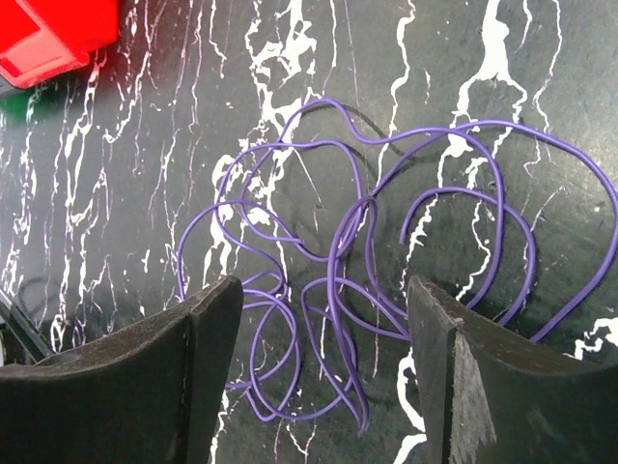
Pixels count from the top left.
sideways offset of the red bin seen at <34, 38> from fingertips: left: 0.20 m
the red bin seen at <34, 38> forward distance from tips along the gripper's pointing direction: 0.21 m
